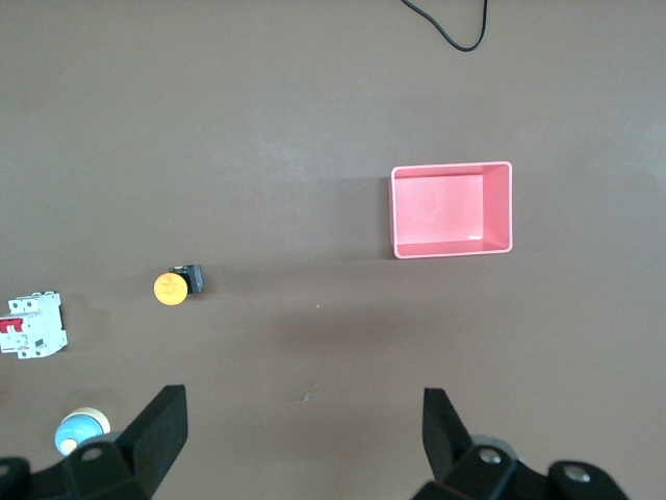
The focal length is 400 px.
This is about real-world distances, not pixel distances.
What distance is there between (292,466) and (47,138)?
56.2 centimetres

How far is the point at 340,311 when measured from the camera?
560 millimetres

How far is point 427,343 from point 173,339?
0.355m

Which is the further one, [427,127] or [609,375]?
[609,375]

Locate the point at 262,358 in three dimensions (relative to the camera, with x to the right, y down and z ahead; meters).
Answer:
(-0.102, 0.150, 0.564)

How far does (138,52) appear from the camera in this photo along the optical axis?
0.515m

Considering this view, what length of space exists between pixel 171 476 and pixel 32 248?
37.4 cm

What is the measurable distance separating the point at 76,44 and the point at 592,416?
87.9 centimetres

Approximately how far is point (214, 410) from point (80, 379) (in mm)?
192

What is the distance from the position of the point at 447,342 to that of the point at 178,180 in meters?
0.432

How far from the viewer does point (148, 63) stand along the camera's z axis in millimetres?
517

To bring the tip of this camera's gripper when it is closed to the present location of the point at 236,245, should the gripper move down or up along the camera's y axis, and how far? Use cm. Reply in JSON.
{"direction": "up", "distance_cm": 6.8}

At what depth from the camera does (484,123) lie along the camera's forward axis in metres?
0.538

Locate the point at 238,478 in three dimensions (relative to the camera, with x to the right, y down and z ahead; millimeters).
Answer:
(-141, 331, 583)

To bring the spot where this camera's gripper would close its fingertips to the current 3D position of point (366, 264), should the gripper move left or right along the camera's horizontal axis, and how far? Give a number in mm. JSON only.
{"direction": "right", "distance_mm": 54}

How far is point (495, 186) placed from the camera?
1.691ft

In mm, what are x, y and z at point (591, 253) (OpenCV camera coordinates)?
(361, 3, 563)

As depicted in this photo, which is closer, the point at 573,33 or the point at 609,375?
the point at 573,33

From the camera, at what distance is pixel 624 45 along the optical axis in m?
0.533

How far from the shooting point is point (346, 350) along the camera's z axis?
567 mm

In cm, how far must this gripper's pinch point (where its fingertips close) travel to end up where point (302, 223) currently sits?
39.5

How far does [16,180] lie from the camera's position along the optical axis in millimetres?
526

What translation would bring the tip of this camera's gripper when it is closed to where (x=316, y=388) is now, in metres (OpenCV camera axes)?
(-0.016, 0.134, 0.407)

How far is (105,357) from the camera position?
55.6 cm

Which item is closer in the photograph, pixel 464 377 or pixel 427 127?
pixel 427 127
